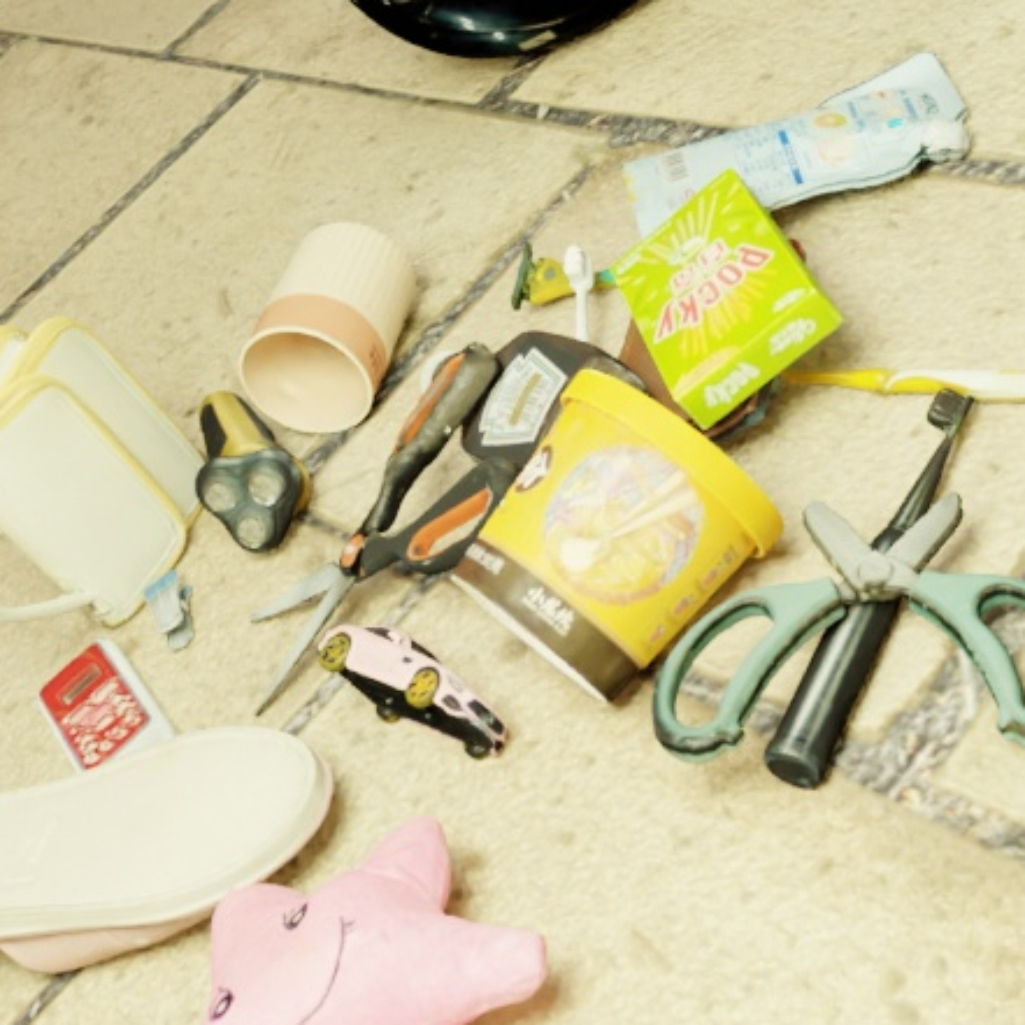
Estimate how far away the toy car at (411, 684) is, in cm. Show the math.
Edges: (337, 626), (489, 757)
Physical span across the line of sight ≈ 9.6 cm
Span in pixels = sqrt((489 - 337)^2 + (757 - 626)^2) = 201 px
Focal length ≈ 2130 px
Depth = focal length * physical span / span in pixels = 2130 * 9.6 / 201 = 101.7 cm
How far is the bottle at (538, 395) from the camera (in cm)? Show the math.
Edges: (462, 450), (628, 362)
Physical span across the line of sight ≈ 9.9 cm
Span in pixels = sqrt((628 - 462)^2 + (450 - 362)^2) = 188 px
Depth = focal length * physical span / span in pixels = 2130 * 9.9 / 188 = 112.2 cm
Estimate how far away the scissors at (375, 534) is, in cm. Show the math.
Edges: (485, 347), (263, 711)
Physical span across the line of sight ≈ 21.9 cm
Span in pixels = sqrt((485 - 263)^2 + (711 - 347)^2) = 426 px
Depth = focal length * physical span / span in pixels = 2130 * 21.9 / 426 = 109.5 cm
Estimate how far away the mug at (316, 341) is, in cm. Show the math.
Edges: (370, 225), (284, 429)
Physical span across the line of sight ≈ 13.4 cm
Span in pixels = sqrt((370 - 284)^2 + (429 - 225)^2) = 221 px
Depth = focal length * physical span / span in pixels = 2130 * 13.4 / 221 = 129.1 cm
